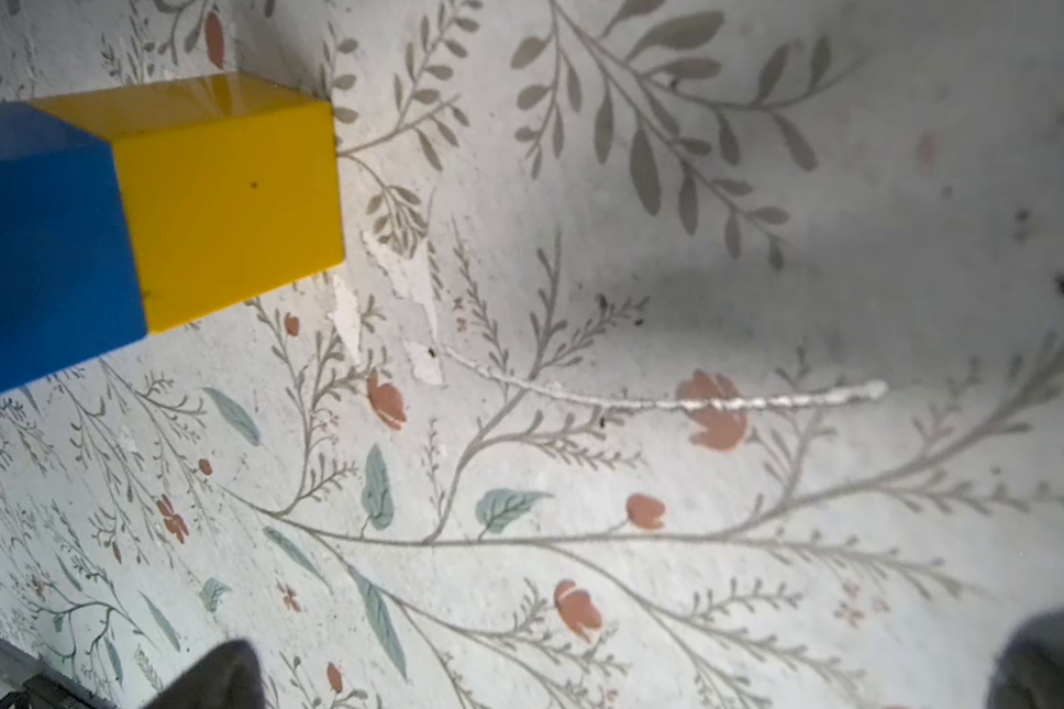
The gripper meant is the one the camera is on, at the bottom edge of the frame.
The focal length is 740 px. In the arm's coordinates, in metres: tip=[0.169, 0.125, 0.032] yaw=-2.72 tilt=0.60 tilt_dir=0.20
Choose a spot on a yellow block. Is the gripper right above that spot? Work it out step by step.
Yellow block: pixel (221, 144)
Where the gripper would land: (733, 557)
Error right in the picture: about -0.090 m
Error up in the picture: about 0.054 m
Picture right, in the arm's axes = (cos(yaw), sin(yaw)) = (cos(-2.72), sin(-2.72)) = (-0.912, -0.409)
Picture up, in the arm's axes = (-sin(yaw), cos(yaw)) = (0.409, -0.912)
Move = error right * picture right + error up * picture up = -0.090 * (-0.912, -0.409) + 0.054 * (0.409, -0.912) = (0.104, -0.012) m
Target = tip + move = (0.169, 0.125) + (0.104, -0.012) = (0.273, 0.113) m
Length of the move = sqrt(0.104^2 + (-0.012)^2) = 0.105 m
Lined up (within 0.02 m)? 0.105 >= 0.02, so no
